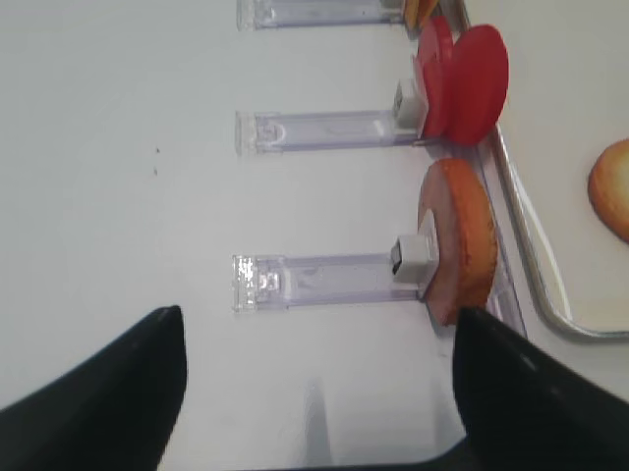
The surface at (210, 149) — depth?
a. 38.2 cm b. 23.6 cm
a

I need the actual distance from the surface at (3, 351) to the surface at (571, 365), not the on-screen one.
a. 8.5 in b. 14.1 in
b

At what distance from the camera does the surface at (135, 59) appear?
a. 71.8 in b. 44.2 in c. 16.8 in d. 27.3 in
c

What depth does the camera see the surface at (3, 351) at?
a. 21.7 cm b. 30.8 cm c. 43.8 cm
b

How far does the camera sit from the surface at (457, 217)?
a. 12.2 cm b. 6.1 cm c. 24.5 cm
c

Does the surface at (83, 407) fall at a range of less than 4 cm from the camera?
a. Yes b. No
b

